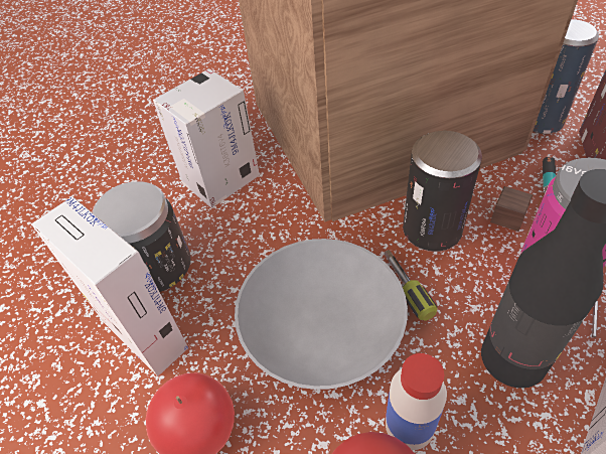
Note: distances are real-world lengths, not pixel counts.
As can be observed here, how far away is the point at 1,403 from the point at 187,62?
22.48 inches

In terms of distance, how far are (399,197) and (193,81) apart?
27.5cm

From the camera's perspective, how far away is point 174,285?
57.2cm

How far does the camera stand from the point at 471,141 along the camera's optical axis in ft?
1.662

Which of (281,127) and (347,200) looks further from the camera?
(281,127)

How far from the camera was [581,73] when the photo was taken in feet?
2.012

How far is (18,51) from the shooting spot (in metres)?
0.913

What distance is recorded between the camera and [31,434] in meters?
0.477

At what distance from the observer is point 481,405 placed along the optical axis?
0.465m

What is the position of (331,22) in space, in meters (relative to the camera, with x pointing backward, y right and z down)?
(-0.425, 0.023, -0.166)

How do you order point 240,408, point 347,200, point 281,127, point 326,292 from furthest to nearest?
point 281,127 → point 347,200 → point 326,292 → point 240,408

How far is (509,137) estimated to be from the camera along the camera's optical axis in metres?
0.629

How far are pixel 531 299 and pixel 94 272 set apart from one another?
322 mm

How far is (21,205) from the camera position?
0.668 metres

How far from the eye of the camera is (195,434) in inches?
16.06

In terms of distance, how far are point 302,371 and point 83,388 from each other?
214 millimetres

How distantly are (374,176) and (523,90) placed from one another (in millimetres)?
189

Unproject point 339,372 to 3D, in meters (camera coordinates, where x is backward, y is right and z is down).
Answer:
(-0.480, 0.034, 0.134)

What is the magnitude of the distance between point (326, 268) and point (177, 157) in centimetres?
22.8

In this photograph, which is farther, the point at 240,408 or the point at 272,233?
the point at 272,233

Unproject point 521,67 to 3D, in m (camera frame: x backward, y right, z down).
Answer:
(-0.550, 0.230, -0.167)

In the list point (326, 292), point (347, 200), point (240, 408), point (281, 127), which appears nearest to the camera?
point (240, 408)
